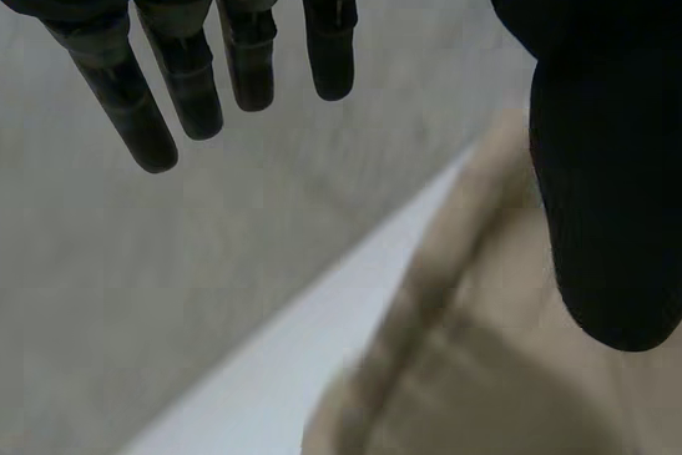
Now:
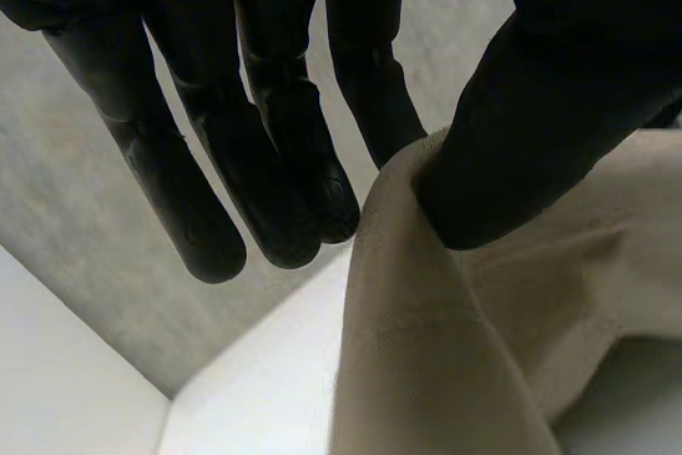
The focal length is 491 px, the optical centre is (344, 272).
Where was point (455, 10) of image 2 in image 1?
[375, 66]
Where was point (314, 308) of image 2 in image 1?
[218, 411]
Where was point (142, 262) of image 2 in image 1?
[2, 360]
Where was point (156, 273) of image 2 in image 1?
[21, 373]
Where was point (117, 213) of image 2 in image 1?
out of view
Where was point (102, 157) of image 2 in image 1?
out of view
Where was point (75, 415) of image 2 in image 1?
out of view
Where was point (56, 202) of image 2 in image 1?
out of view
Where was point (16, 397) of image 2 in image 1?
out of view
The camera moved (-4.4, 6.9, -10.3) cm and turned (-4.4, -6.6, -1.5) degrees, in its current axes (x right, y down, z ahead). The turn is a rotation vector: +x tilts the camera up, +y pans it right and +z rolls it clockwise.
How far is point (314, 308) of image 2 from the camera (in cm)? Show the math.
Same point in image 1: (218, 411)
Lens distortion: small
Without the rotation = (218, 411) rotated by (4.4, 6.6, 1.5) degrees = (276, 366)
Disparity in y = 366 − 308 = 58 px
Pixels from centre = 366 − 272 = 94 px
Depth = (focal length × move down − pixels from centre × move ahead) / disparity = (491 × 6.9 − 94 × (-10.3)) / 58 = (3387.9 − (-968.2)) / 58 = 4356.1 / 58 = 75.1 cm
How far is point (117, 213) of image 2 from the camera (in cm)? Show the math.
Same point in image 1: out of view, so can't triangulate
Estimated depth ≈ 75.6 cm
